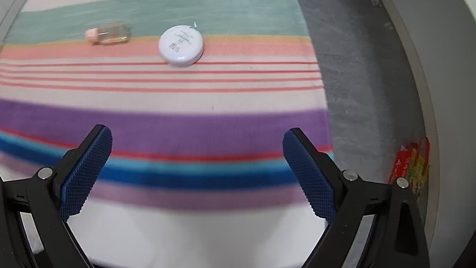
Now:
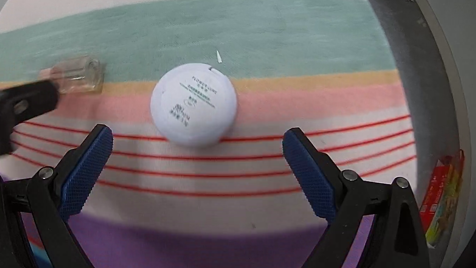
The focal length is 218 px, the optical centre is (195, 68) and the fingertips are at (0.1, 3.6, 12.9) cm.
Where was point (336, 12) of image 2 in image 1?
[270, 3]
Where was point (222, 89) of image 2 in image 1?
[196, 37]
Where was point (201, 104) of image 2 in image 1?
[185, 43]
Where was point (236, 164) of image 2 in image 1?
[202, 75]
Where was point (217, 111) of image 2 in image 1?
[193, 46]
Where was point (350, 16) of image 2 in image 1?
[279, 6]
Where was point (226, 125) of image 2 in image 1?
[197, 53]
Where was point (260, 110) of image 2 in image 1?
[216, 49]
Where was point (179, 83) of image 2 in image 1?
[174, 34]
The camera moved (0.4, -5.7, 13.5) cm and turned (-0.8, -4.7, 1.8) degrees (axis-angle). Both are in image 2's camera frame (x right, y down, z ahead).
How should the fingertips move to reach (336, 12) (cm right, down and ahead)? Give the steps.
In image 1: (270, 3)
Lens distortion: too large to triangulate
Estimated depth ≈ 17.1 cm
Right of the camera ≈ 13.3 cm
Down from the camera ≈ -5.3 cm
From the fingertips = (right, down, depth) - fingertips = (13.3, -5.3, 17.1) - (0.1, 3.6, 12.9) = (13.2, -8.9, 4.2) cm
Between the fingers? no
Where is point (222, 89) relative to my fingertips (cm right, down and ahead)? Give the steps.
In image 1: (196, 37)
Lens distortion: small
Corrected for the turn = (196, 37) rotated by (0.8, 4.7, -1.8) degrees = (213, 33)
Shift in y = 33 - 89 = -56 px
Pixels from centre = 33 - 68 = -35 px
Depth = (focal length · move down - pixels from centre · move ahead) / shift = (218 · (-5.7) - (-35) · 13.5) / (-56) = (-1242.6 - (-472.5)) / (-56) = -770.1 / (-56) = 13.8 cm
Right of the camera = (x - centre x) · depth / focal length = (222 - 195) · 13.8 / 218 = 1.7 cm
Down from the camera = (y - centre y) · depth / focal length = (89 - 68) · 13.8 / 218 = 1.3 cm
From the fingertips = (right, down, depth) - fingertips = (1.7, 1.3, 13.8) - (0.1, 3.6, 12.9) = (1.6, -2.3, 0.9) cm
Between the fingers? no
